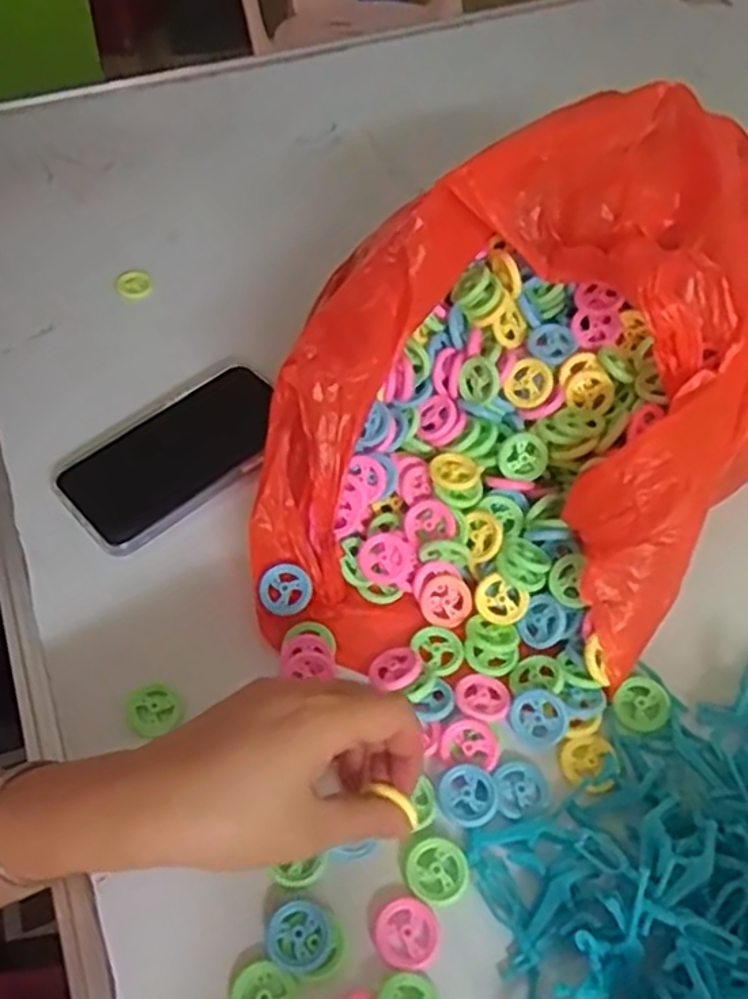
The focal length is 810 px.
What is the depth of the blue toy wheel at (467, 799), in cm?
39.8
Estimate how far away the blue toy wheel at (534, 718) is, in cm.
42.0
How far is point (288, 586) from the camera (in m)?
0.453
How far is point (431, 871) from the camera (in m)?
0.379
